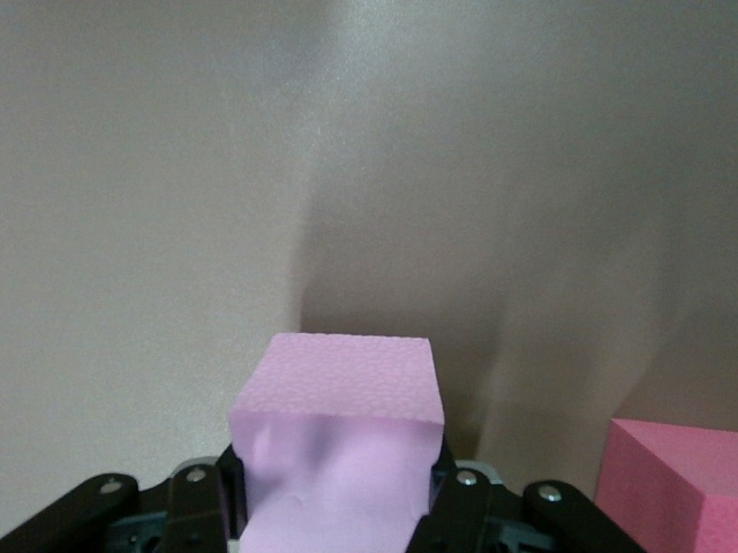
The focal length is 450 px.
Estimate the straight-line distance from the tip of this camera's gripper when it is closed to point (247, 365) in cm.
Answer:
6.0

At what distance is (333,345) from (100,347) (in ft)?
0.36

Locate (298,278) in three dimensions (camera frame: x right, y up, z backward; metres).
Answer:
(-0.031, 0.001, -0.189)

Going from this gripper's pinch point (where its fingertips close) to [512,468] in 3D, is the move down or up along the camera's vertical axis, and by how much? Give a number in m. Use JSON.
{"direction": "down", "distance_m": 0.021}

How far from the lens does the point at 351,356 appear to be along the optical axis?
0.16 metres

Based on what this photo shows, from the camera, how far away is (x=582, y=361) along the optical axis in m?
0.19

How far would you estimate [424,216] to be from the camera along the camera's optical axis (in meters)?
0.18

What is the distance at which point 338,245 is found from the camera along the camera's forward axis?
0.612ft

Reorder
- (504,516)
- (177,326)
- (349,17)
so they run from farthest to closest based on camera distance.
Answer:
(177,326), (349,17), (504,516)

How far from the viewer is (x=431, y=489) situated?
126 mm

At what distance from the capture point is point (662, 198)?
17.9 cm

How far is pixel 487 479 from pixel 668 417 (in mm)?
126

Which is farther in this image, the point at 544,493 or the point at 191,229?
the point at 191,229

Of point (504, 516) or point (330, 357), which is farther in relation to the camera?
point (330, 357)

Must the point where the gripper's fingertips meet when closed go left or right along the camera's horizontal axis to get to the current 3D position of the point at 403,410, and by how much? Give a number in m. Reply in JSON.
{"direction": "right", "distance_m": 0.019}

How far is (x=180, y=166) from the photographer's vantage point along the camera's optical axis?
7.24 inches

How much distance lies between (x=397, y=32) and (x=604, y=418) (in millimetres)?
183

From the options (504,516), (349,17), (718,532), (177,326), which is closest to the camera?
(504,516)

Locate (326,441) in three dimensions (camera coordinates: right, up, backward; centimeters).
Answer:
(-1.3, -4.4, -12.2)

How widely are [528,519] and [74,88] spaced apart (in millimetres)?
222

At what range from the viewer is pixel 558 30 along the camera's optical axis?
0.17m

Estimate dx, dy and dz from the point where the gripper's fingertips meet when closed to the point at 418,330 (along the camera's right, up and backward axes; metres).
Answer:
(0.030, 0.042, -0.026)

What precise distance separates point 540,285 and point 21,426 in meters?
0.24

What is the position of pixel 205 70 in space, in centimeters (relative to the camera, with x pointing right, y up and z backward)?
(-6.7, 8.5, -17.8)

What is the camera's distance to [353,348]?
16.4 cm

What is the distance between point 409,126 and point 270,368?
108mm

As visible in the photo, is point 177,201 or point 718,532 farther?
point 177,201
